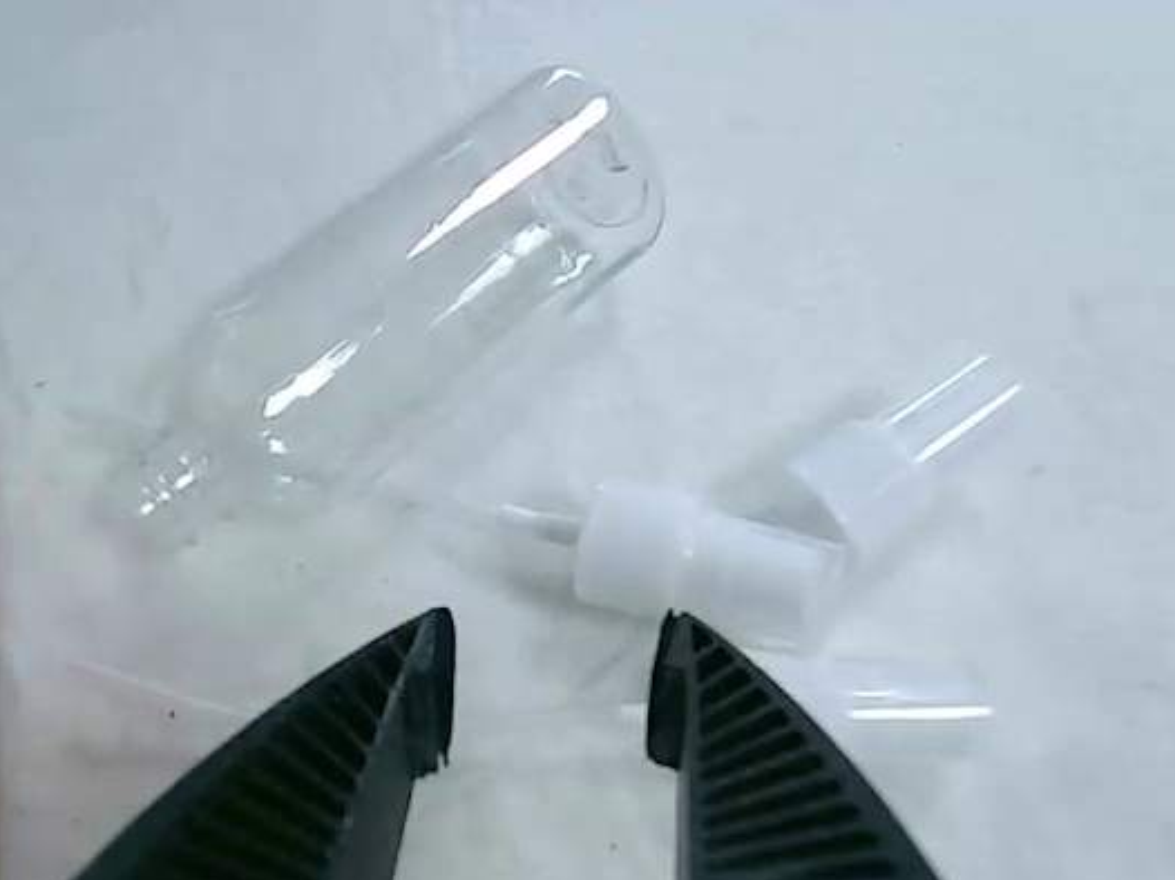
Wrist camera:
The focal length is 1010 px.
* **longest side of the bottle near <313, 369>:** 14.2 centimeters.
